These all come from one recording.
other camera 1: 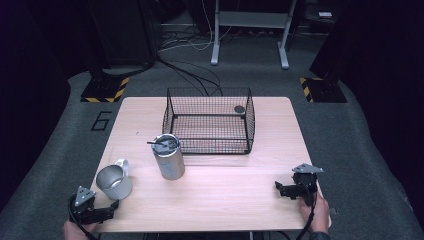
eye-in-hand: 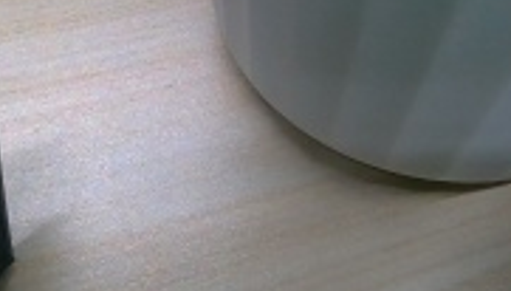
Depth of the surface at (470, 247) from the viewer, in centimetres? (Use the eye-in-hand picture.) 9.8 centimetres
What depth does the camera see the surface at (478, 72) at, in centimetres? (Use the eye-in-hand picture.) 7.3 centimetres
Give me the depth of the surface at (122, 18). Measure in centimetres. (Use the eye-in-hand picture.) 11.8 centimetres
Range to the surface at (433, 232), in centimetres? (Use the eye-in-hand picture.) 9.9 centimetres
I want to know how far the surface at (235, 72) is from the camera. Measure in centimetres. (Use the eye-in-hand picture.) 11.4 centimetres
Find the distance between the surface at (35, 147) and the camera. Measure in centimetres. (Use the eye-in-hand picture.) 10.5 centimetres
